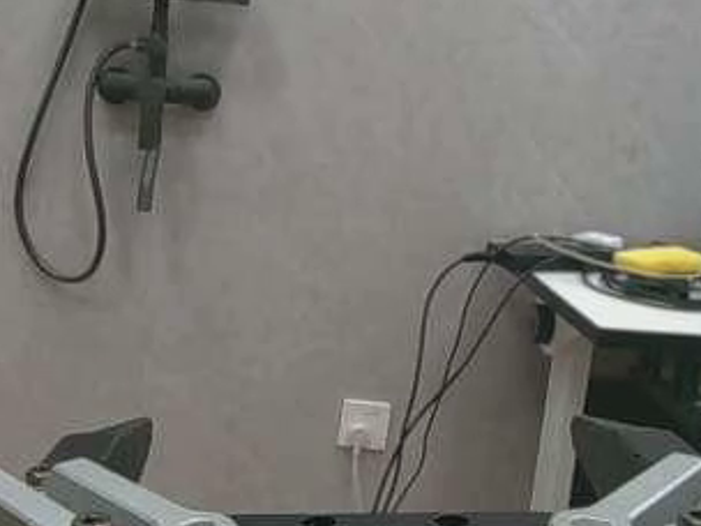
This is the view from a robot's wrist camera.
1. Along the optical axis, what's the offset from the point at (679, 411) to the point at (487, 388)? Report lengths in cm.
46 cm
